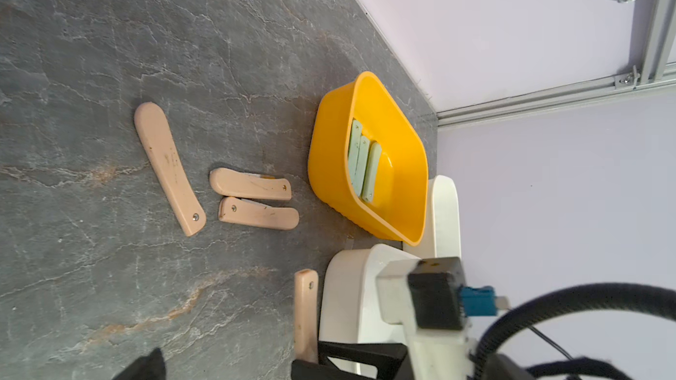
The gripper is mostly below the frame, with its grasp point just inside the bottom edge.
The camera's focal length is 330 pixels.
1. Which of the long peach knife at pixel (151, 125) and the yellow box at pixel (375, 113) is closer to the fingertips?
long peach knife
